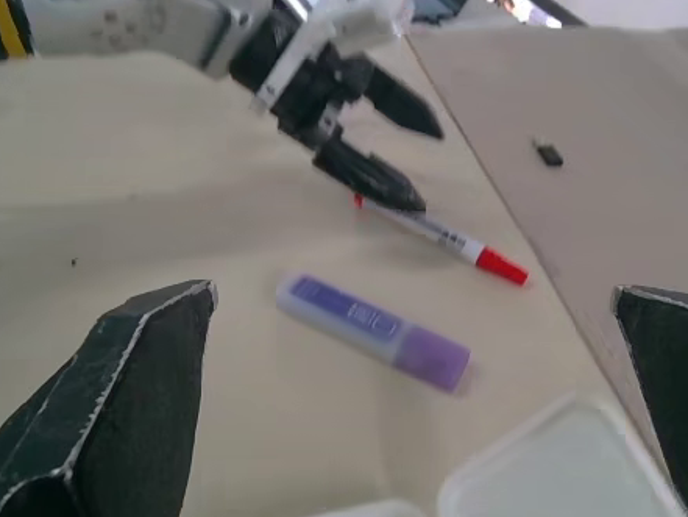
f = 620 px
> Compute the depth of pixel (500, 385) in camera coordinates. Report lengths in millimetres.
331
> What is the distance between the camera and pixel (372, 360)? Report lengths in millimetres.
335
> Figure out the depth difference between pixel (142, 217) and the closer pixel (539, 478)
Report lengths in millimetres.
158
